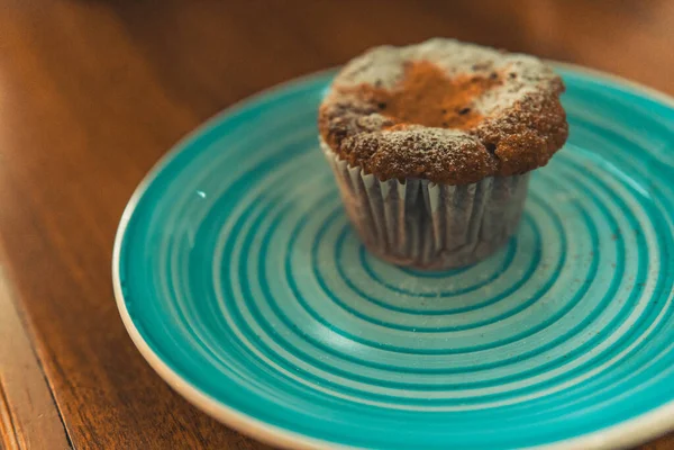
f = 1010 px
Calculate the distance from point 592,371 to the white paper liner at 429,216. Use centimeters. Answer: around 7.0 cm
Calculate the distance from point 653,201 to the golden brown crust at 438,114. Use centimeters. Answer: around 7.3 cm
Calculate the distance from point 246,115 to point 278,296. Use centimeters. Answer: around 8.0 cm
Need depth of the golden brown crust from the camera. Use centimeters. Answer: around 30.4 cm
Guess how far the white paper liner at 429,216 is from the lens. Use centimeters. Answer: around 30.4 cm
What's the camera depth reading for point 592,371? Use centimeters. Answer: around 26.3 cm
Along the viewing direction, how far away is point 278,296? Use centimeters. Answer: around 30.2 cm
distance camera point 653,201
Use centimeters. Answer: around 31.3 cm
